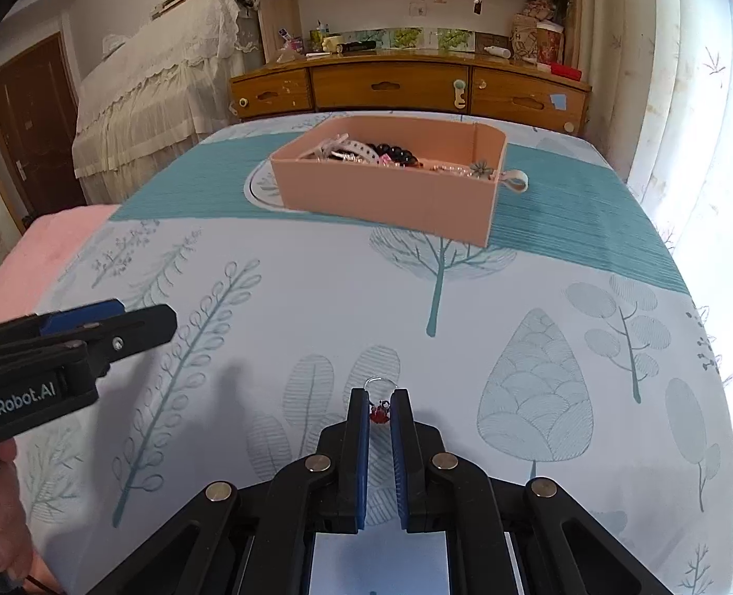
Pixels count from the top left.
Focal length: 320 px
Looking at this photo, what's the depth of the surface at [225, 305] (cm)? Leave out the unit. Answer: 18.9
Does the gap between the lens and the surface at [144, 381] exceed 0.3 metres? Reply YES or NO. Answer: NO.
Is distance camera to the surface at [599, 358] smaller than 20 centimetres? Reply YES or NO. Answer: YES.
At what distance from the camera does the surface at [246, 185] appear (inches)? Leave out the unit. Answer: 12.2
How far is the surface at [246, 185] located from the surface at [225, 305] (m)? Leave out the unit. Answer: 0.178
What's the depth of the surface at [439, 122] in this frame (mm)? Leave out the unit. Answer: 268
